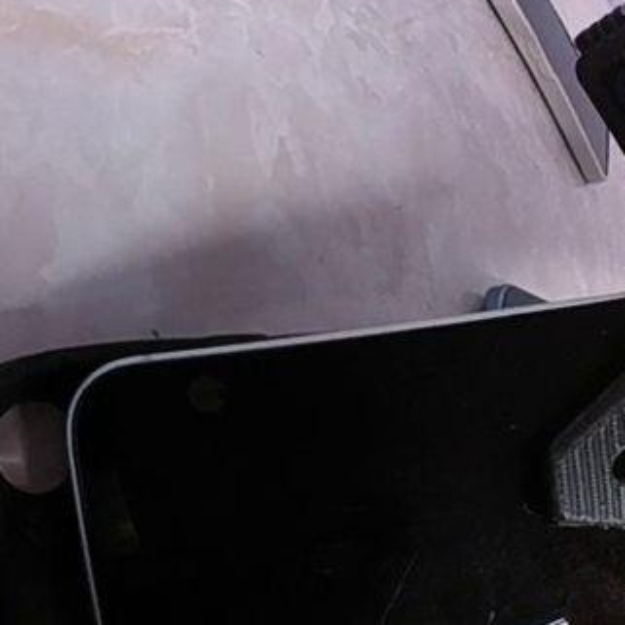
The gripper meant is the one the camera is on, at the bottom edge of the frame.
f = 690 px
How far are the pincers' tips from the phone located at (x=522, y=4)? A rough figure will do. around 33 cm
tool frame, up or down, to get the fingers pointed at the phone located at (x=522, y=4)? up
